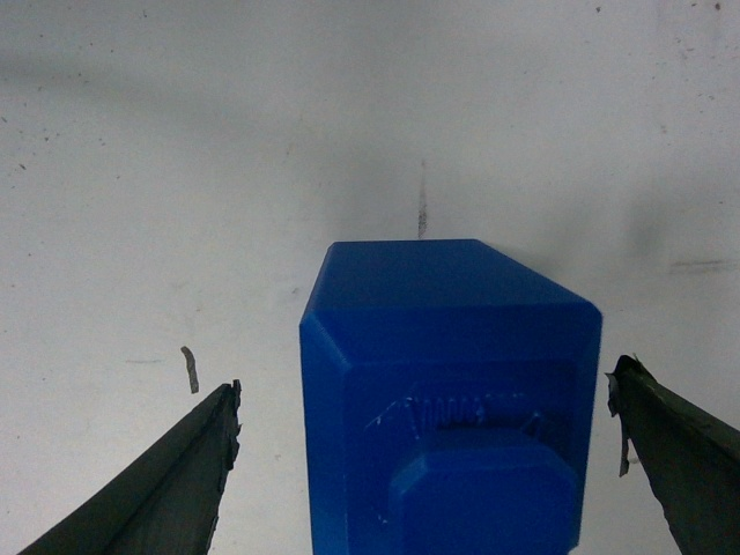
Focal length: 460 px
please estimate depth for the knob near (x=486, y=486)
[1] 59 millimeters
[2] 121 millimeters
1
camera to point (x=428, y=64) distance pls
[1] 129 millimeters
[2] 83 millimeters
[3] 201 millimeters
1
Of the two, point (x=224, y=449) and point (x=266, y=407), which one is farther back?
[1] point (x=224, y=449)
[2] point (x=266, y=407)
2
What's the depth of point (x=197, y=82) in this frame?
[1] 226 millimeters
[2] 70 millimeters
[3] 126 millimeters
3
distance camera point (x=348, y=82)
[1] 344 millimeters
[2] 210 millimeters
[3] 79 millimeters
[4] 129 millimeters
4
Estimate the true distance between the knob near (x=486, y=486) and point (x=428, y=64).
[1] 112 millimeters
[2] 224 millimeters
[3] 884 millimeters
[4] 444 millimeters
1
How far away from the viewer does point (x=459, y=404) sit?
[1] 30 millimeters
[2] 65 millimeters
[3] 14 millimeters
2
Compute the depth of point (x=22, y=372) in camera coordinates.
[1] 139 millimeters
[2] 270 millimeters
[3] 72 millimeters
1
